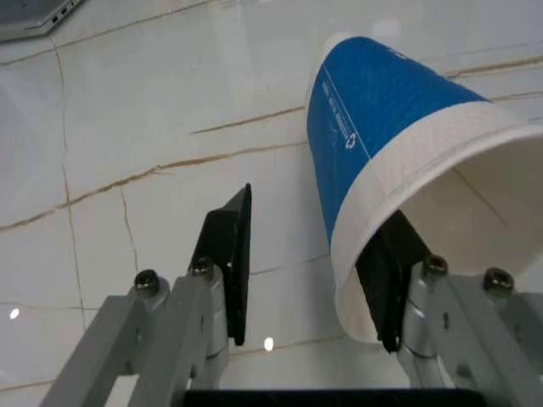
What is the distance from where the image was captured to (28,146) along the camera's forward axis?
295mm

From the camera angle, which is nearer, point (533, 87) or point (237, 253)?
point (237, 253)

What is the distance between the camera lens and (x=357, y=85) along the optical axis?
123 mm

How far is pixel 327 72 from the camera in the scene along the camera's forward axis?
0.484ft

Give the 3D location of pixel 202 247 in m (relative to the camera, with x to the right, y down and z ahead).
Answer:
(-0.025, 0.012, 0.103)

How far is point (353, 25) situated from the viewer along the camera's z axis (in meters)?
0.29

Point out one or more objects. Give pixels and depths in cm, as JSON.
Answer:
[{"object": "blue paper cup", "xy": [398, 144], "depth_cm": 9.2}]

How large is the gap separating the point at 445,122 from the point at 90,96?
0.37 metres

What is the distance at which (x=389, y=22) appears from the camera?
275 mm

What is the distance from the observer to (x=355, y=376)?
0.13 meters

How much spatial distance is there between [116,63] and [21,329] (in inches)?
10.56

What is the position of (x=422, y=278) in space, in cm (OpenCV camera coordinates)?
(4.9, 1.7, 8.6)

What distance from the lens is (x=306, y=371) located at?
0.13 metres

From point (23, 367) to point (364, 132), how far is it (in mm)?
219

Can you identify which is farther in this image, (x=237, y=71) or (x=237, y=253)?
(x=237, y=71)

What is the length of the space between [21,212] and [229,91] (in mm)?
203

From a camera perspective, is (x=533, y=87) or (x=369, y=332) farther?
(x=533, y=87)

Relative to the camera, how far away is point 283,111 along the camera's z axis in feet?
0.78
